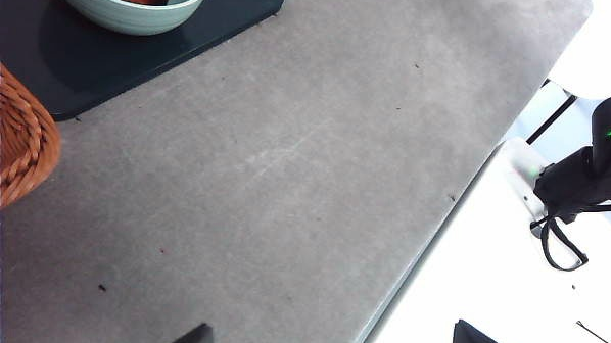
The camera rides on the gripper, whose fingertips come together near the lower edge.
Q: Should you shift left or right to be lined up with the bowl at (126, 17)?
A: Left.
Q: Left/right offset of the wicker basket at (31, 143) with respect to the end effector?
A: Left by 16.0 cm.
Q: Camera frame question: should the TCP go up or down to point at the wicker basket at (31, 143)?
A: Up.
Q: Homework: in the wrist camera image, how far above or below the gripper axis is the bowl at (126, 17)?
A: Up by 9.1 cm.
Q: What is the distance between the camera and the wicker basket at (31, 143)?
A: 24.4 cm.
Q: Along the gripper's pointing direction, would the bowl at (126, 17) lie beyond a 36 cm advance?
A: No.
